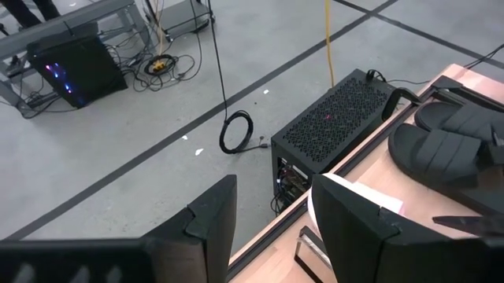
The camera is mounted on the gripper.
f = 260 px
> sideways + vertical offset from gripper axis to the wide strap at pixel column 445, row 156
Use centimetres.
29.0 cm right, 9.8 cm down
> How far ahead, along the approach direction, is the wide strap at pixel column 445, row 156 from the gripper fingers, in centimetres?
27.0 cm
